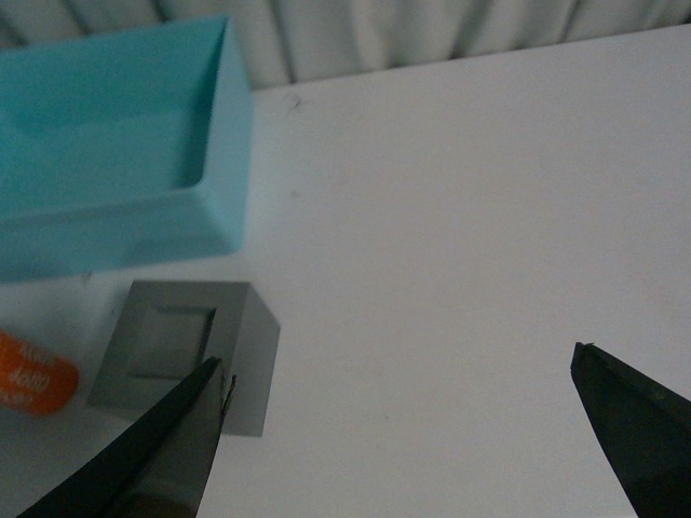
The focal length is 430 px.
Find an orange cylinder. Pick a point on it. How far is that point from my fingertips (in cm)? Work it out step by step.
Where the fingertips would meet: at (379, 360), depth ≈ 10.0 cm
Orange cylinder: at (32, 378), depth ≈ 31.5 cm
Forward = object depth - fingertip depth = 31.5 - 10.0 = 21.5 cm
Right of the fingertips ≈ -24.0 cm
Down from the fingertips ≈ 6.2 cm
Straight-line distance = √(forward² + right² + down²) = √(21.5² + (-24.0)² + 6.2²) = 32.8 cm
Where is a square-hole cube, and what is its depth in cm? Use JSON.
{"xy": [185, 350], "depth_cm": 28.4}
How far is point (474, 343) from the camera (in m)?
0.333
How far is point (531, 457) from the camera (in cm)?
28.8
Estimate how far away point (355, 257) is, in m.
0.388
